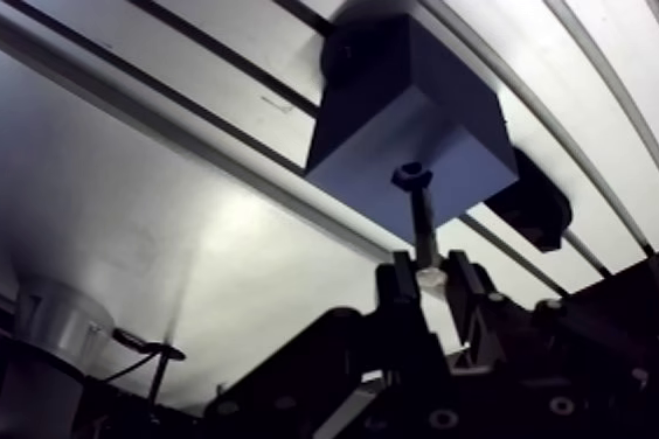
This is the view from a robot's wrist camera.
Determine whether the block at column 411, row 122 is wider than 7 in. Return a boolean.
false
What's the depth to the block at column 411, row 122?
Roughly 0.185 m.
